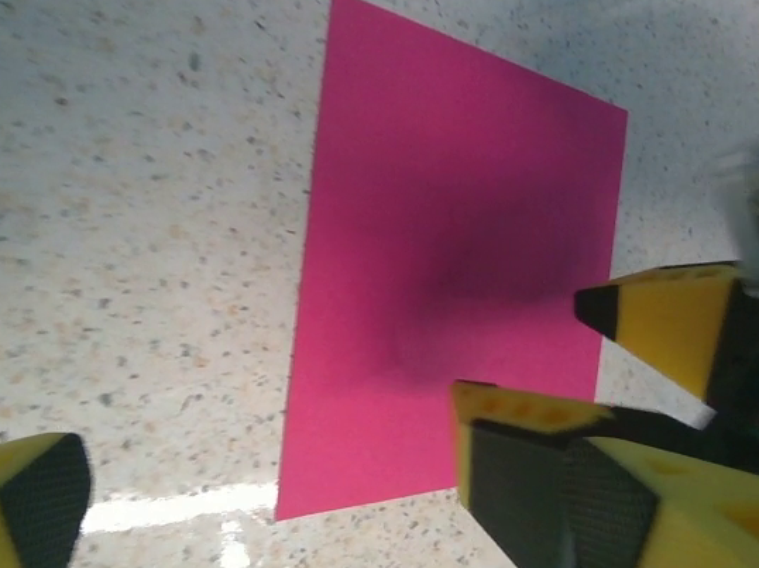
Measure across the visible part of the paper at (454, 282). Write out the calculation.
True size ≈ 18.9 cm
Endpoints: (432, 489), (479, 50)
Size in pixels = √((479 - 432)² + (489 - 50)²) = 442 px
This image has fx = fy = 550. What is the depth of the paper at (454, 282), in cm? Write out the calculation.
Depth = focal length · true size / size in pixels = 550 · 18.9 / 442 = 23.5 cm
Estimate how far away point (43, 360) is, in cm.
15.3
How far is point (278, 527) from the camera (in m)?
0.20
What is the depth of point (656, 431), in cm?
13.7
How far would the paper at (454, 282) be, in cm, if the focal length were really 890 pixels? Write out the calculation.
Depth = focal length · true size / size in pixels = 890 · 18.9 / 442 = 38.1 cm
